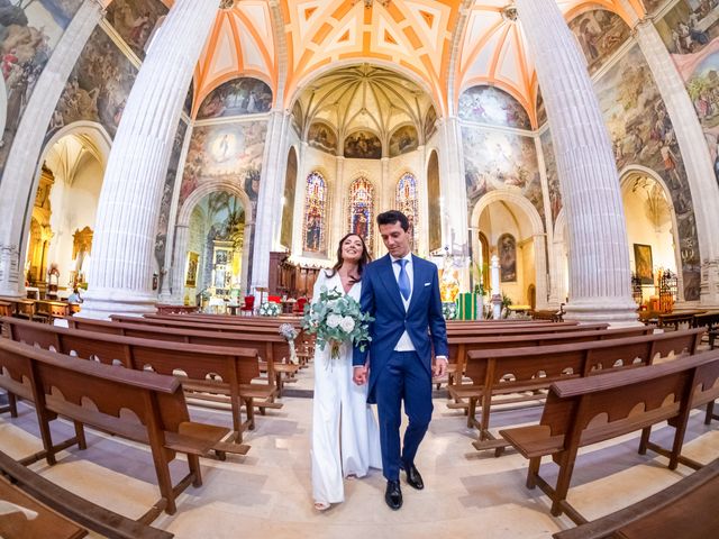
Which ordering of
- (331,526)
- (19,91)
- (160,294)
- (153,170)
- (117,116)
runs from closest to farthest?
(331,526) < (153,170) < (19,91) < (117,116) < (160,294)

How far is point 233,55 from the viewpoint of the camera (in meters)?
15.6

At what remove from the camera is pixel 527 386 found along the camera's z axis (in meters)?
2.58

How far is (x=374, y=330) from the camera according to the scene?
1.80 metres

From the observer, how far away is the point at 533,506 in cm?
166

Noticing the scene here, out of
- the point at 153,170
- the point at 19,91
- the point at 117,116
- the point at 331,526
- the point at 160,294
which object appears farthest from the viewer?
the point at 160,294

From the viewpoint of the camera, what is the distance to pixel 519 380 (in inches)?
102

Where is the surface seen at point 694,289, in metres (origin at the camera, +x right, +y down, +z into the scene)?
(10.51, 0.62, 9.48)

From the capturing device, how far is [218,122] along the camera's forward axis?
15977mm

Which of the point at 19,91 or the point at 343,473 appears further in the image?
the point at 19,91

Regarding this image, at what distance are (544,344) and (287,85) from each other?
17.2 meters

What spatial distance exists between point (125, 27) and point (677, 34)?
61.5 feet

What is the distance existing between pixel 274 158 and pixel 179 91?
9.50m

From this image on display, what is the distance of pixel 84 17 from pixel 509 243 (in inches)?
878

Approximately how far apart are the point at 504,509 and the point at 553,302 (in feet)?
52.5

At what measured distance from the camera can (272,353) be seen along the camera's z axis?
2984mm

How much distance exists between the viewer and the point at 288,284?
16.4 m

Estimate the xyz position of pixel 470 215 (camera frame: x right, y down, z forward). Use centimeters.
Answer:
(580, -286, 1584)

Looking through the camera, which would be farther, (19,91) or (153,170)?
(19,91)

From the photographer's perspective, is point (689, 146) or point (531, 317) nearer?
point (689, 146)

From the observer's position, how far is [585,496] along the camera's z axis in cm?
175

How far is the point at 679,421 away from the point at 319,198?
2122 centimetres

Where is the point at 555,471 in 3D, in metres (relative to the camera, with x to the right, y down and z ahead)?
(1.30, 1.34, 2.01)
